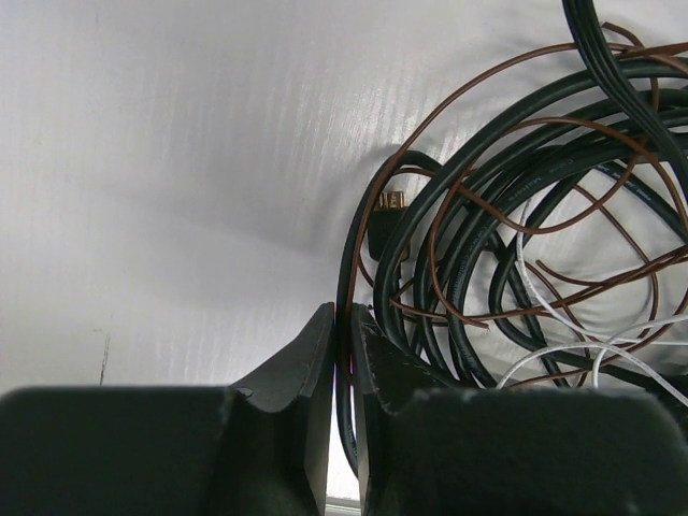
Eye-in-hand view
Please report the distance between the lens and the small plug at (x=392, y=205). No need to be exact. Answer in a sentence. Its depth is about 15 centimeters.
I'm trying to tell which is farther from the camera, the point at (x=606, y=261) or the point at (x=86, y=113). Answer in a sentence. The farther one is the point at (x=606, y=261).
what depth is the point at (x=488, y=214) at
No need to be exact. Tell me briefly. Roughly 14 centimeters from the viewpoint.
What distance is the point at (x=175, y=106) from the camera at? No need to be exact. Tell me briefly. Somewhere near 14 centimeters.
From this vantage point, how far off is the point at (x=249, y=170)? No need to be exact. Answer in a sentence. Its depth is about 15 centimeters.
